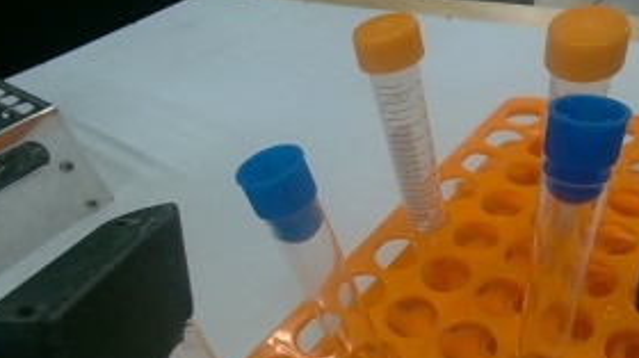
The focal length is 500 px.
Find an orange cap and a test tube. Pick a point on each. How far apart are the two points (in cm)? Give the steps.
Orange cap: at (589, 30), depth ≈ 13.0 cm
Test tube: at (386, 39), depth ≈ 14.6 cm
Offset in the image plane ≈ 5.3 cm
Depth offset = 14.6 - 13.0 = 1.6 cm
Straight-line distance = √(offset in the image plane² + depth offset²) = √(5.3² + 1.6²) = 5.5 cm
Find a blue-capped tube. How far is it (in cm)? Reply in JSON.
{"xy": [277, 181], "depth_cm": 10.7}
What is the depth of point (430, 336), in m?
0.165
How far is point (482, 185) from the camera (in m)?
0.218
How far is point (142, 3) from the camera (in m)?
1.027
